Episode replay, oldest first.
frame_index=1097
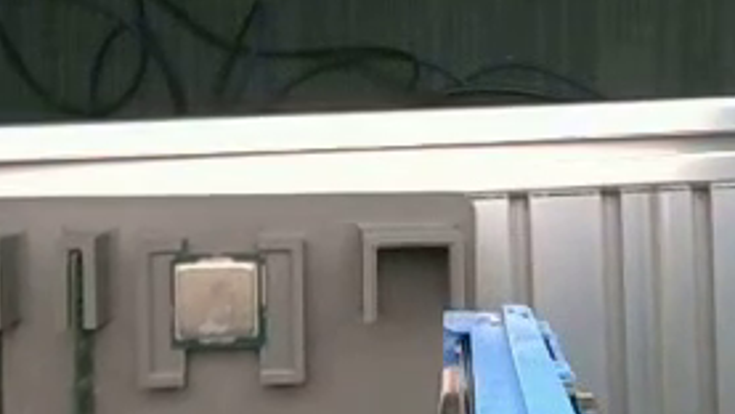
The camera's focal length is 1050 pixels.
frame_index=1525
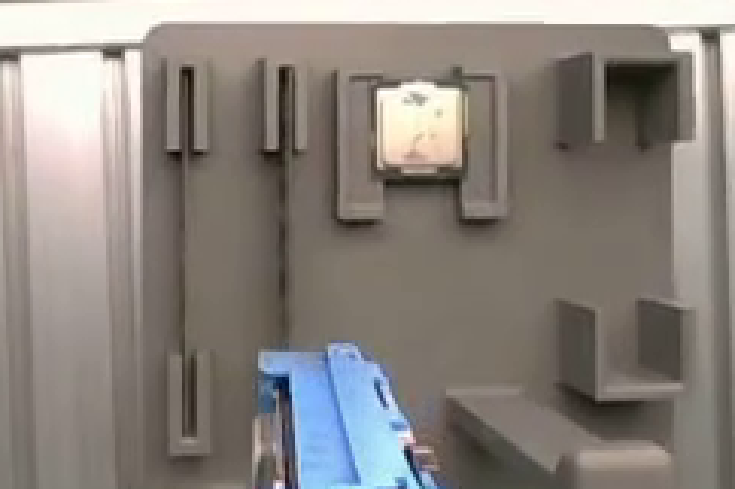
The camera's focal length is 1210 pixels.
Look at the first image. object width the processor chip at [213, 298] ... 0.03 m
